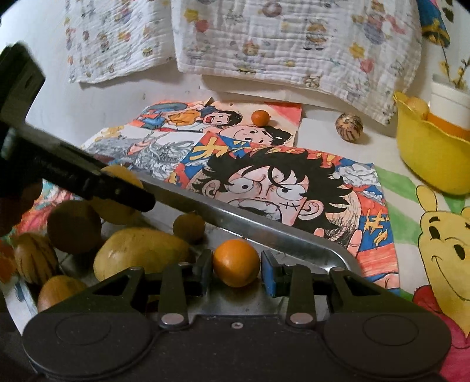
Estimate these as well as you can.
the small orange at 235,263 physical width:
2.9 cm
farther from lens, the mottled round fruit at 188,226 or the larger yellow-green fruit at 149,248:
The mottled round fruit
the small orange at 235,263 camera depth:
13.3 cm
